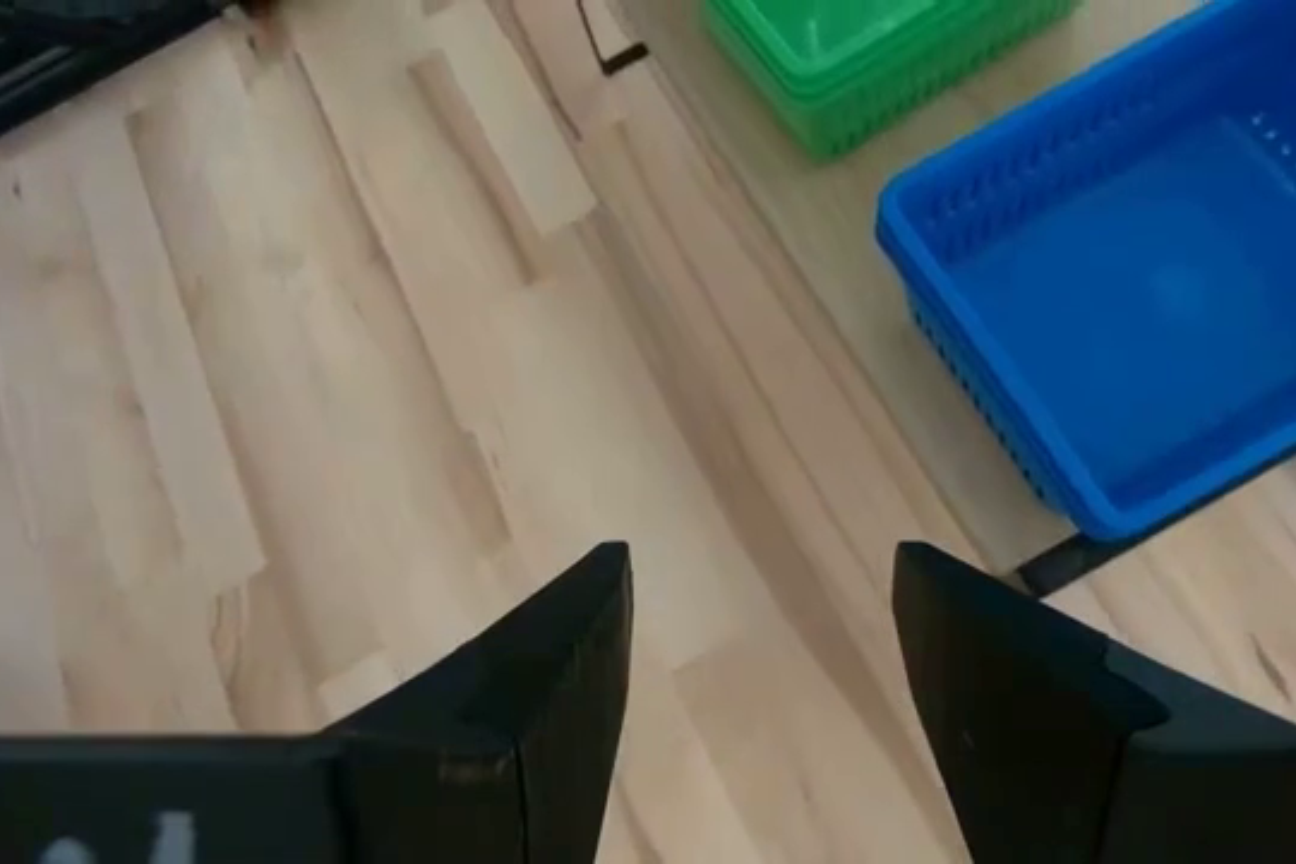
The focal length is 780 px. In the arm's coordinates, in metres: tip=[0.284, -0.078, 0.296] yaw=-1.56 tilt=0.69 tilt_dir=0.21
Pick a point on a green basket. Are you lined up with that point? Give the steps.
Green basket: pixel (841, 80)
Going straight down, the gripper lands at: (819, 659)
Offset right in the picture ~ 0.019 m
Offset up in the picture ~ 0.171 m
Picture right, in the arm's axes = (cos(yaw), sin(yaw)) = (cos(-1.56), sin(-1.56)) = (0.011, -1.000)
Picture up, in the arm's axes = (-sin(yaw), cos(yaw)) = (1.000, 0.011)
Move = offset right * picture right + offset up * picture up = 0.019 * (0.011, -1.000) + 0.171 * (1.000, 0.011) = (0.171, -0.017) m
New position = tip + move = (0.284, -0.078) + (0.171, -0.017) = (0.455, -0.095) m
Length of the move = sqrt(0.171**2 + (-0.017)**2) = 0.172 m
Lined up (within 0.02 m)? 0.172 >= 0.02, so no
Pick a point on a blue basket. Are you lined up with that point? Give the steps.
Blue basket: pixel (1182, 248)
Going straight down, the gripper lands at: (819, 659)
Offset right in the picture ~ 0.129 m
Offset up in the picture ~ 0.125 m
Picture right, in the arm's axes = (cos(yaw), sin(yaw)) = (cos(-1.56), sin(-1.56)) = (0.011, -1.000)
Picture up, in the arm's axes = (-sin(yaw), cos(yaw)) = (1.000, 0.011)
Move = offset right * picture right + offset up * picture up = 0.129 * (0.011, -1.000) + 0.125 * (1.000, 0.011) = (0.126, -0.128) m
New position = tip + move = (0.284, -0.078) + (0.126, -0.128) = (0.410, -0.206) m
Length of the move = sqrt(0.126**2 + (-0.128)**2) = 0.180 m
Lined up (within 0.02 m)? 0.180 >= 0.02, so no
